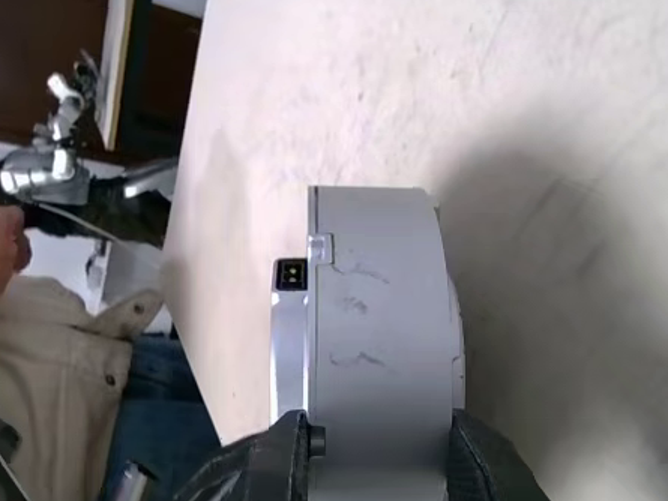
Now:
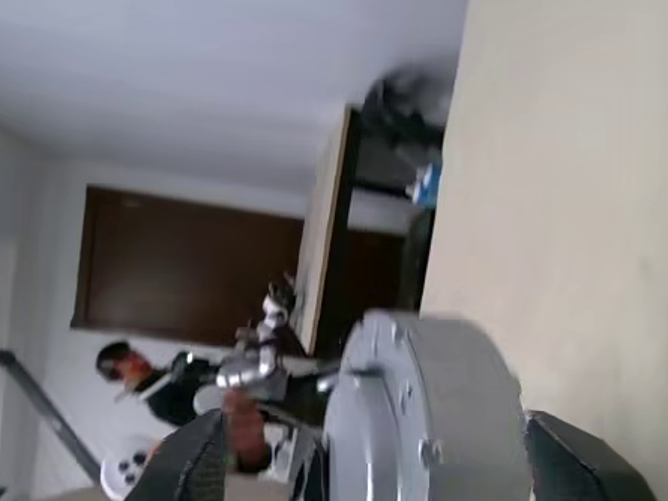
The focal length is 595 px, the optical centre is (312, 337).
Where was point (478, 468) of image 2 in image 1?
moved
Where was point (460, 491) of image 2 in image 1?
moved
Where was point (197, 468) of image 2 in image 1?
on the gripper
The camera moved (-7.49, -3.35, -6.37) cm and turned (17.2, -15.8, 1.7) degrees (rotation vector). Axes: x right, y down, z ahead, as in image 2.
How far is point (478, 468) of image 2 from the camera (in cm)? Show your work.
Same point in image 1: it moved, so can't triangulate
Depth ≈ 10.3 cm
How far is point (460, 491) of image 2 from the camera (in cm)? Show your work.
Same point in image 1: it moved, so can't triangulate
Depth ≈ 10.2 cm
